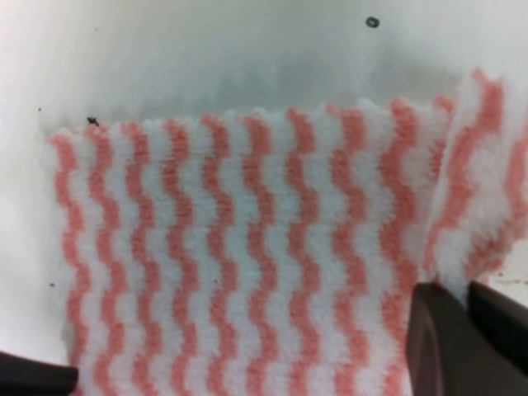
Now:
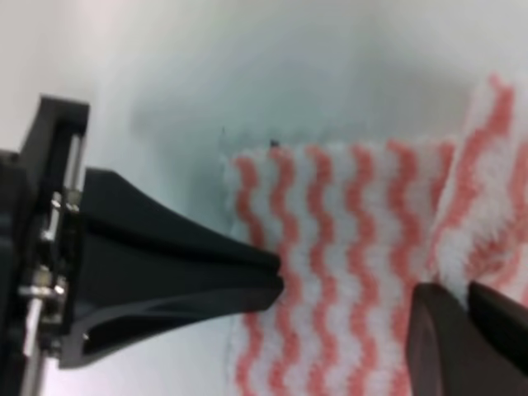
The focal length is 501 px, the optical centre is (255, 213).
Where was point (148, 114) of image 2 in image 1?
out of view
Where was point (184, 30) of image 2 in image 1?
out of view
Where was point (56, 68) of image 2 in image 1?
out of view
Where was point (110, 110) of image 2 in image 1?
out of view
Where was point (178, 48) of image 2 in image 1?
out of view
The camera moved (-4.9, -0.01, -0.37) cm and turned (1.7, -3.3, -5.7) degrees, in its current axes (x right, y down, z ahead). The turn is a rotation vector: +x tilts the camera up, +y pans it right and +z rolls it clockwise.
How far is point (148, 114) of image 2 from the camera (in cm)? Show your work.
In image 1: out of view, so can't triangulate
Depth by eye ≈ 19.6 cm
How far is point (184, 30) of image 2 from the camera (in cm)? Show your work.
In image 1: out of view, so can't triangulate
Depth by eye ≈ 19.1 cm
